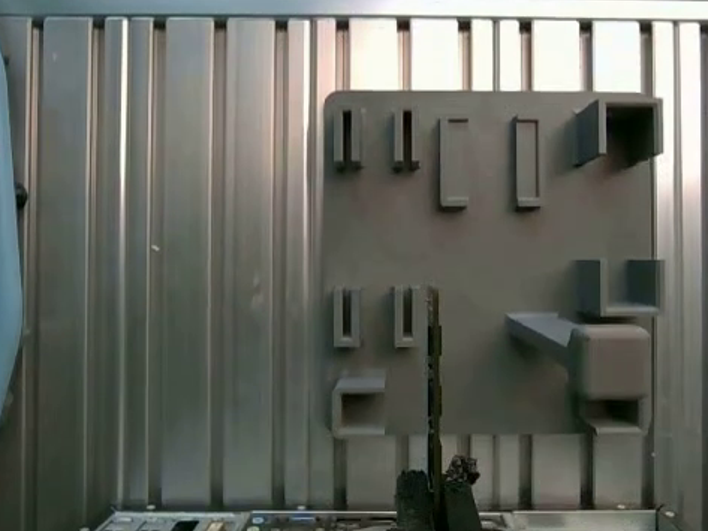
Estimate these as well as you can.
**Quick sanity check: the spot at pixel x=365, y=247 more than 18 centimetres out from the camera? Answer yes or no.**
Yes

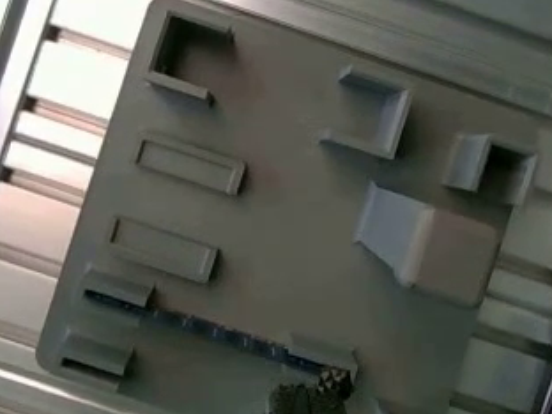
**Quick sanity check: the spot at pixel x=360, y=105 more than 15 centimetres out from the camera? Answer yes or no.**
Yes

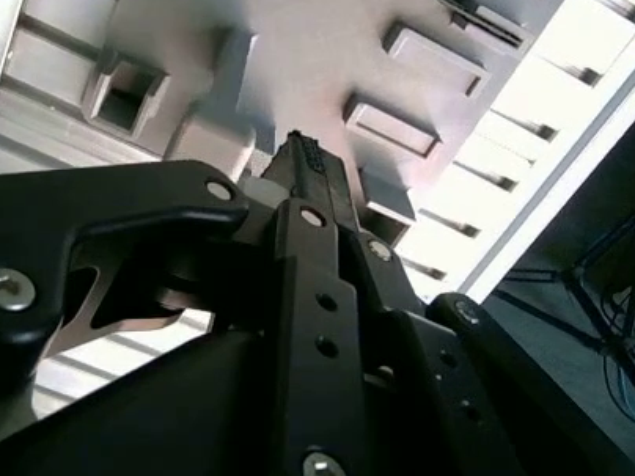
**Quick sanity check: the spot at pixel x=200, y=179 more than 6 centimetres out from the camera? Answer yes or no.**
Yes

